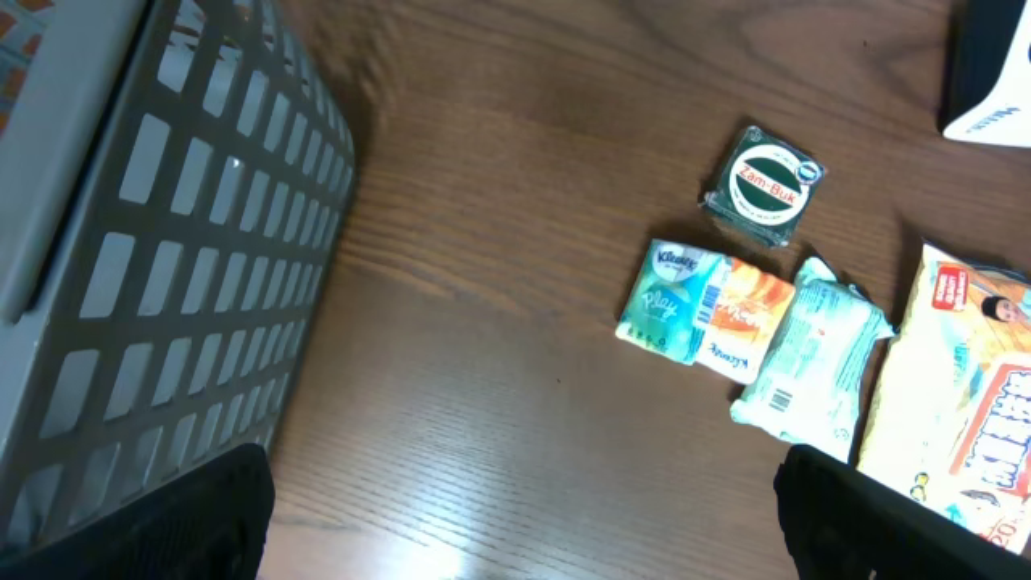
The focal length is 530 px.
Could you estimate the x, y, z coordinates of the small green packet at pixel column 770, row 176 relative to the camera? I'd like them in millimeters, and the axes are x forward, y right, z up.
[358, 173, 78]
